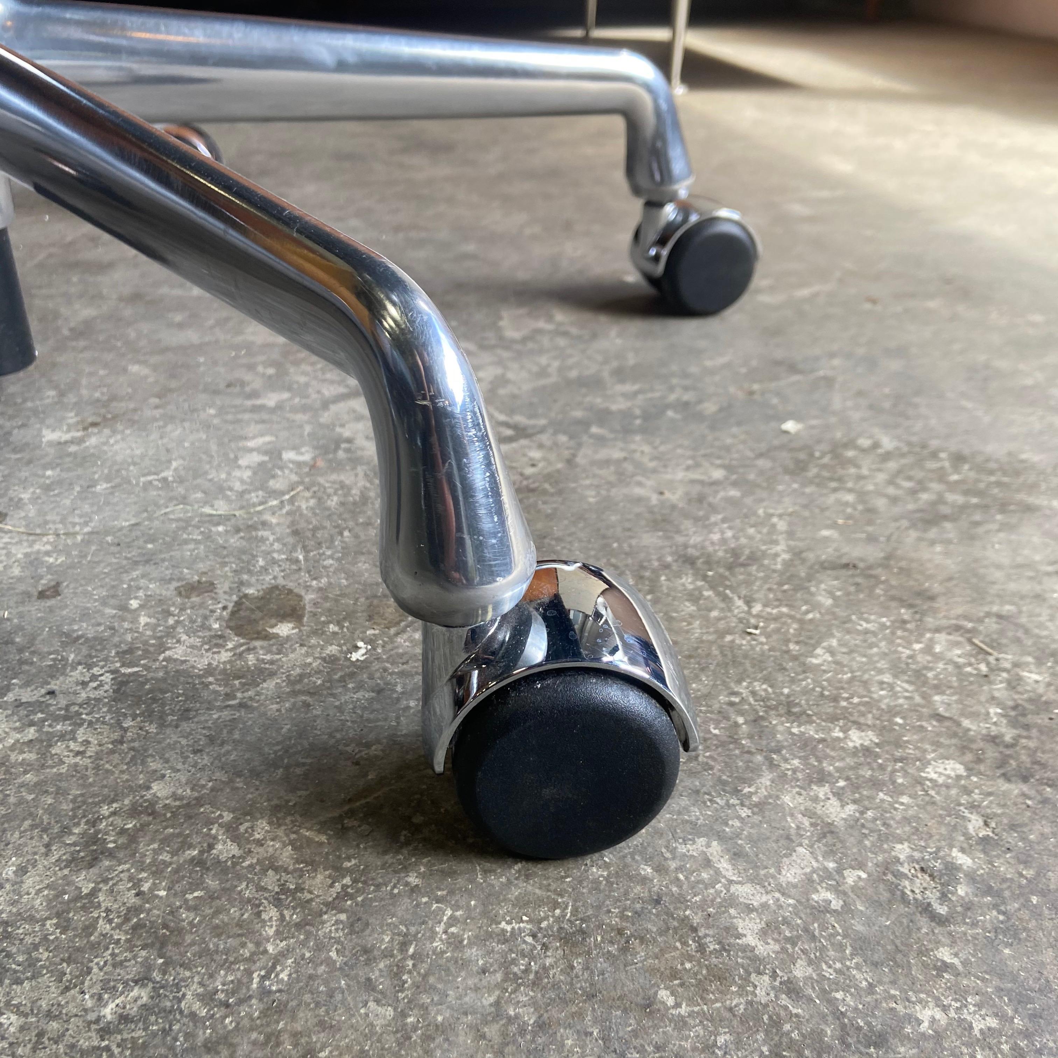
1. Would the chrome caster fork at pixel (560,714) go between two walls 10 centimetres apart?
yes
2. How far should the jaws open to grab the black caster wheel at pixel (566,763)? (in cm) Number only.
5.0
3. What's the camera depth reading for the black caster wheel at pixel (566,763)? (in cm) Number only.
34.5
